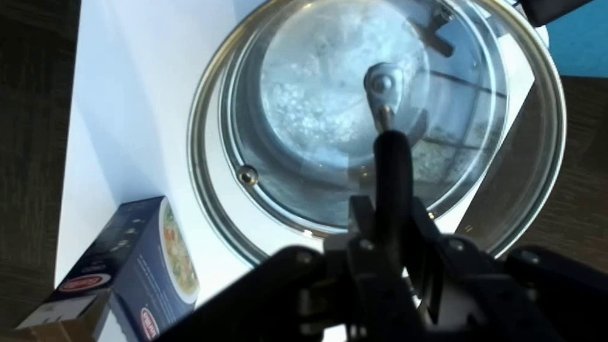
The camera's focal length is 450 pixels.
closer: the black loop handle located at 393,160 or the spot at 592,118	the black loop handle located at 393,160
